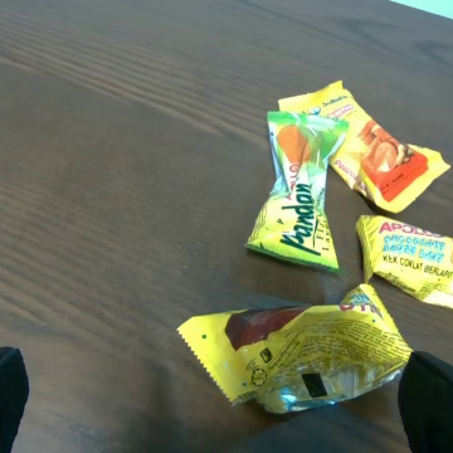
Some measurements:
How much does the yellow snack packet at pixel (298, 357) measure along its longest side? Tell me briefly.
My estimate is 3.6 in.
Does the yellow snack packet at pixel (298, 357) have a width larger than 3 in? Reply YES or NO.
NO
